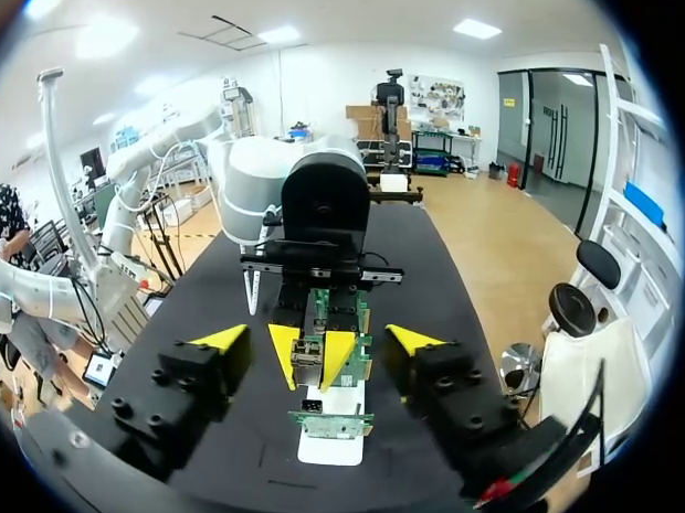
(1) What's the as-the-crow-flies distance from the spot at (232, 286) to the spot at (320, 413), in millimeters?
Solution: Around 409mm.
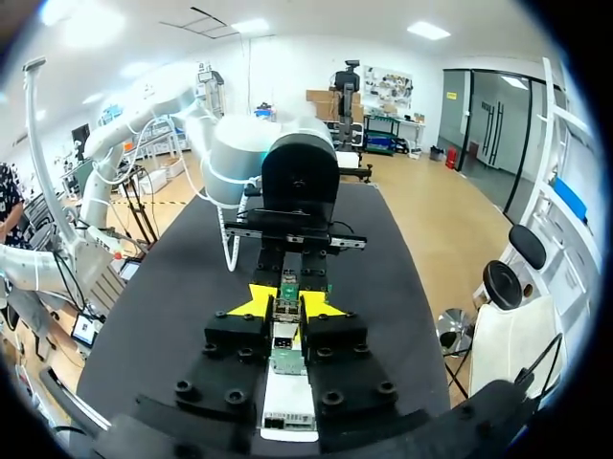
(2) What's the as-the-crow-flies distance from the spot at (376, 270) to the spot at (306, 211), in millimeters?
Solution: Around 290mm.
